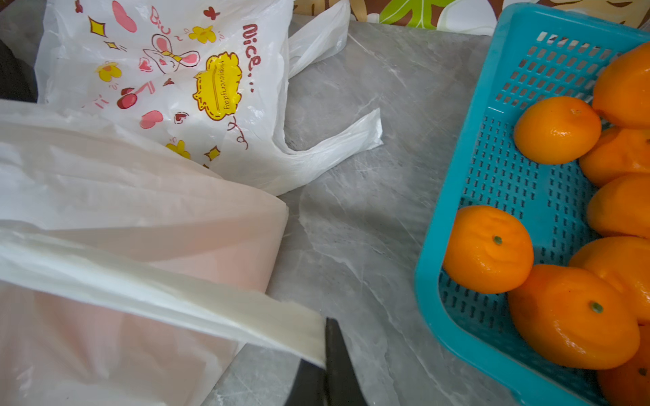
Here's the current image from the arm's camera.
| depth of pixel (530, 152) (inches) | 10.8 |
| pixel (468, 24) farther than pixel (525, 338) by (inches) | 9.0 |
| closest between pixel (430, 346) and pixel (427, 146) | pixel (430, 346) |
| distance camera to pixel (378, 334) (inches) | 8.5 |
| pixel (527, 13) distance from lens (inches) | 9.7 |
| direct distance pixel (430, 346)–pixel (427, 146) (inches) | 8.5 |
